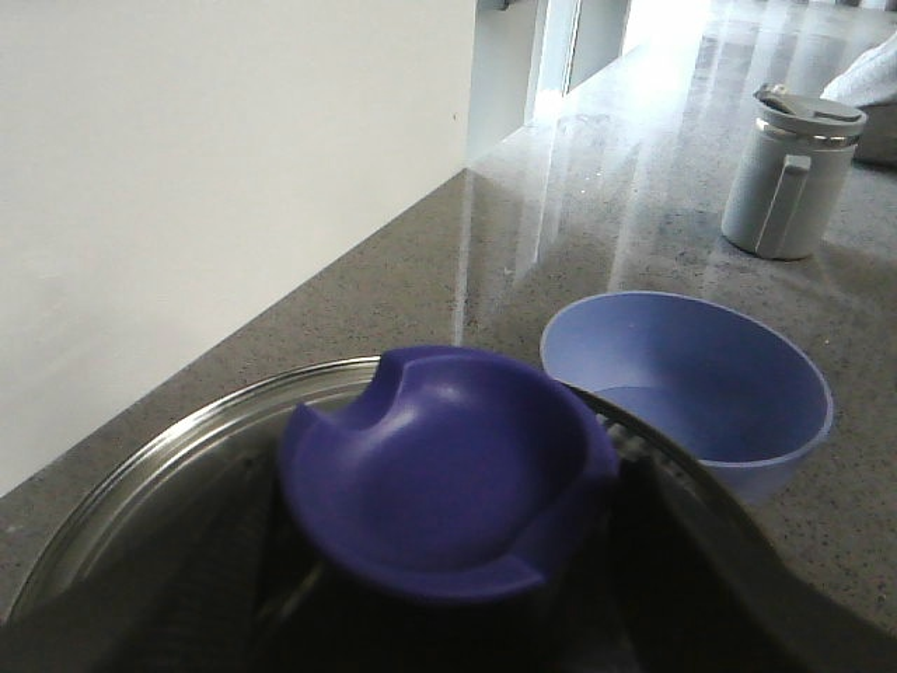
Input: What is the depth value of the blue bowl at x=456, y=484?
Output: 4.6 in.
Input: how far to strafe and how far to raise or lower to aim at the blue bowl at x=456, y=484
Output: Right: 0.1 in, then up: 0.1 in.
